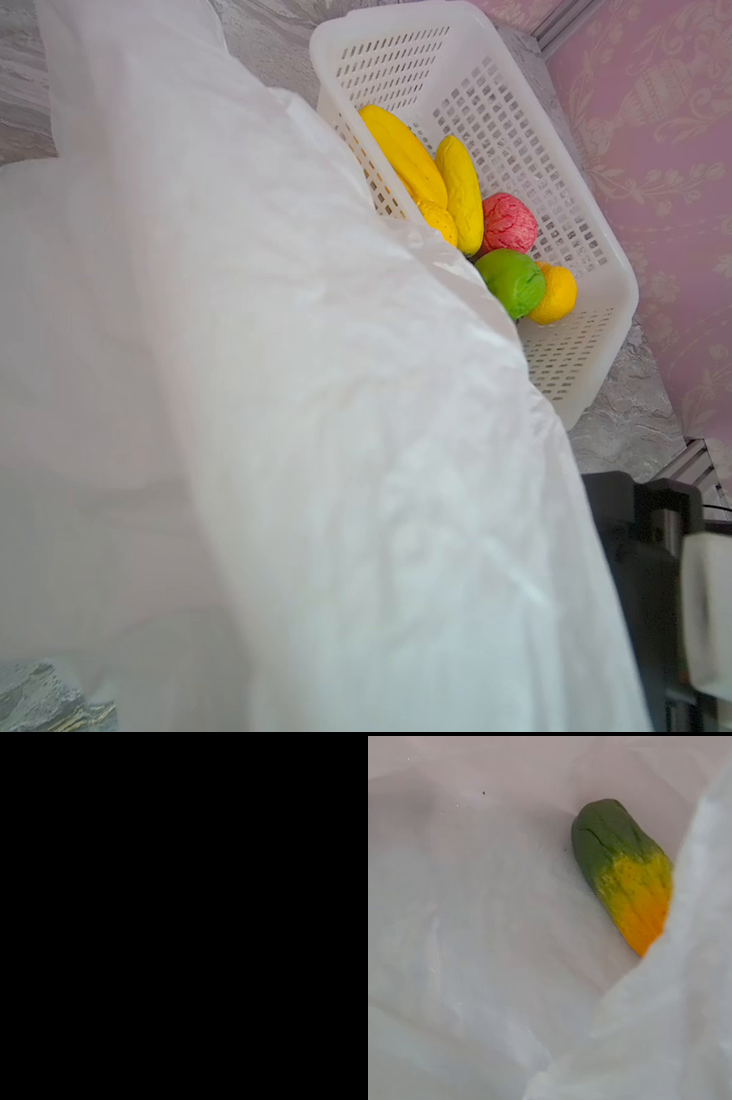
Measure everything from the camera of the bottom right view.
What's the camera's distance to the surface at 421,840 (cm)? 31.3 cm.
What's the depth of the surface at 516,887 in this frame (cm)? 32.3 cm.
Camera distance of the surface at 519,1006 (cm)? 27.6 cm.
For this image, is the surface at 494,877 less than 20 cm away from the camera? No.
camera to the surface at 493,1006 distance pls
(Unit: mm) 270 mm.
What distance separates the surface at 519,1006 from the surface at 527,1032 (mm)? 16 mm.
